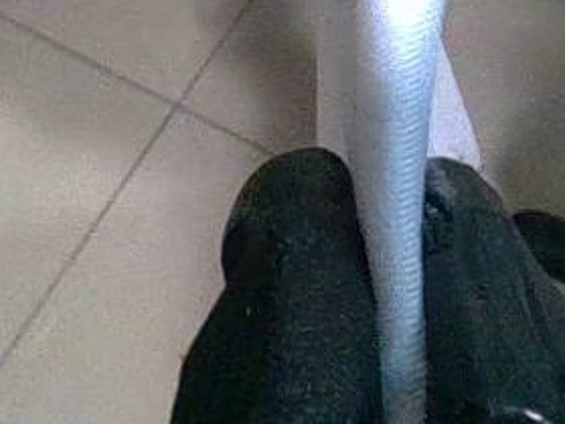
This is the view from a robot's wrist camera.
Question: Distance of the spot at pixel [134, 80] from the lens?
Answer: 0.999m

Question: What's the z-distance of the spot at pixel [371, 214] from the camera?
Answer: 0.071m

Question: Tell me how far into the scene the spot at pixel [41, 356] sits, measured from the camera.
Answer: 0.911m

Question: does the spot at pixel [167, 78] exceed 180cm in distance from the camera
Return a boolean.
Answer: False

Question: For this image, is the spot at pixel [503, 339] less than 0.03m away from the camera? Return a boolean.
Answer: False

